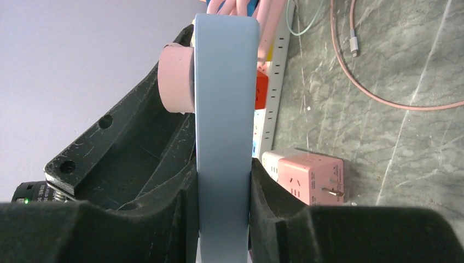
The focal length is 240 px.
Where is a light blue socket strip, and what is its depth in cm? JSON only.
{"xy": [226, 33], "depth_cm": 9.9}
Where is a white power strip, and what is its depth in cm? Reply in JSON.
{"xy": [265, 115], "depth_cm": 43.0}
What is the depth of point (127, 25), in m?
0.759
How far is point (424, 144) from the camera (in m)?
0.204
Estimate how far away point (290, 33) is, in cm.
37.1
